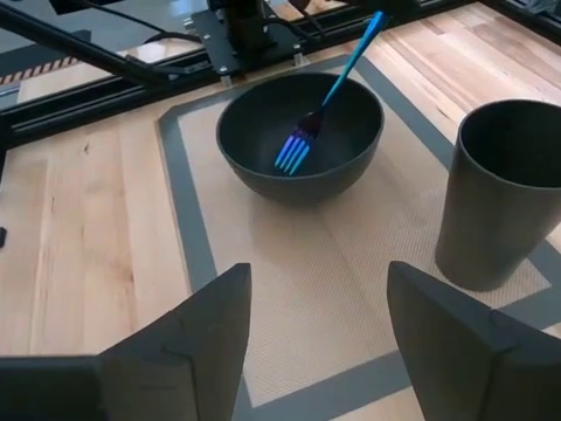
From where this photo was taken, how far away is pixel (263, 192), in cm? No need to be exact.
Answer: Somewhere near 32 cm.
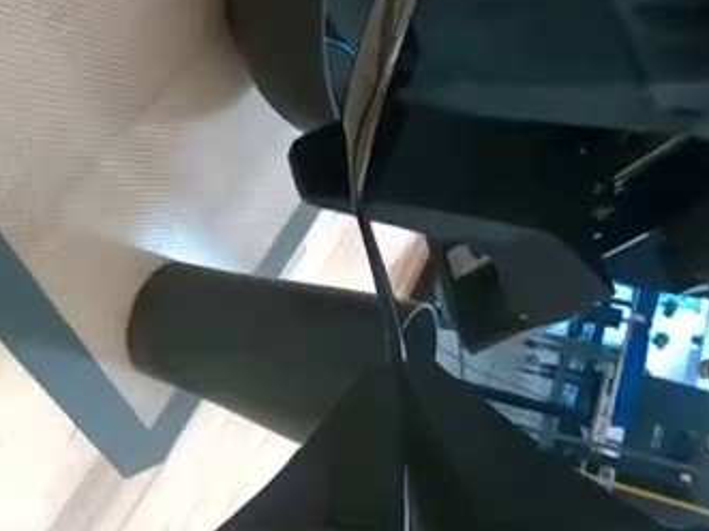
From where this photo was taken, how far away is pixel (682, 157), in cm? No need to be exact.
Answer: Somewhere near 15 cm.
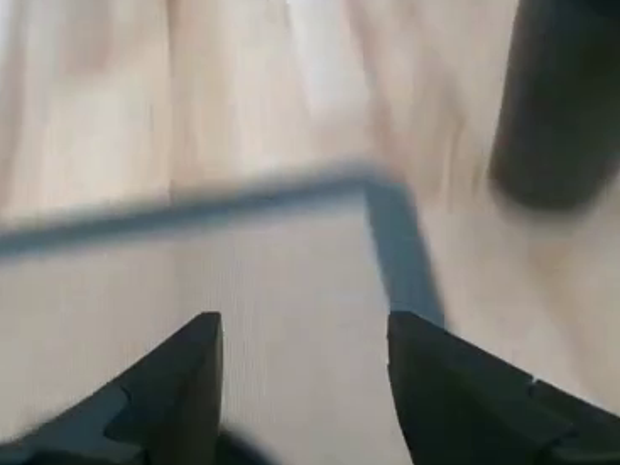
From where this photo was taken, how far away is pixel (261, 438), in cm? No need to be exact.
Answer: Somewhere near 25 cm.
